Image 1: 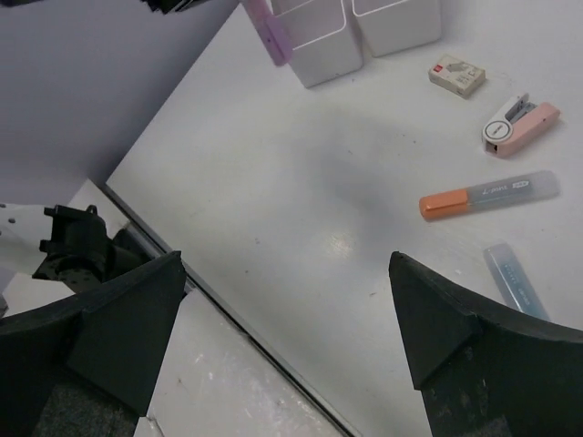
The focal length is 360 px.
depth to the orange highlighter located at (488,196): 33.3 cm
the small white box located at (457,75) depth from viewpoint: 39.4 cm
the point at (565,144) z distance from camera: 33.0 cm
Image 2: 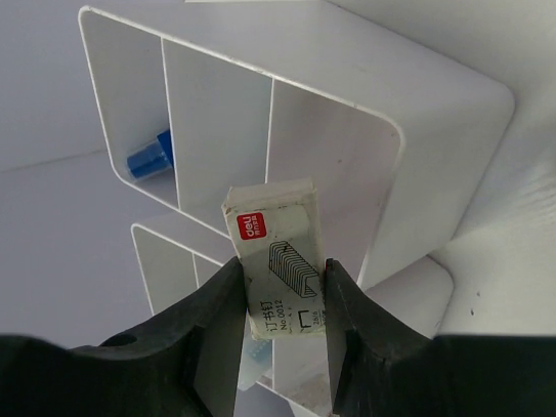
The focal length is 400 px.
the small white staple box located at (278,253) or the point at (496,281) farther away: The point at (496,281)
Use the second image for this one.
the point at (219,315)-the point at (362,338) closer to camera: The point at (362,338)
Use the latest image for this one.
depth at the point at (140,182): 23.7 cm
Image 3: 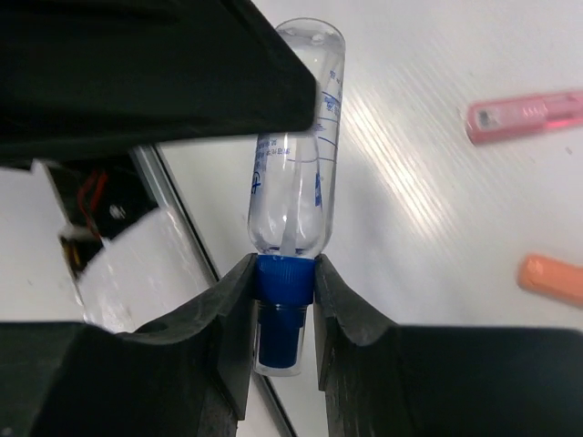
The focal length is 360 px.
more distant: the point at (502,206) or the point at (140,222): The point at (140,222)
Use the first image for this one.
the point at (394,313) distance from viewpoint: 34.2 cm
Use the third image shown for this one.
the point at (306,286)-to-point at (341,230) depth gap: 16.8 cm
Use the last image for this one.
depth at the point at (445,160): 26.9 cm
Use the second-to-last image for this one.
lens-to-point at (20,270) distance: 51.8 cm
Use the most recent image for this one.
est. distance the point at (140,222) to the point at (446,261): 28.1 cm
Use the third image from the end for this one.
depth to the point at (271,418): 35.1 cm
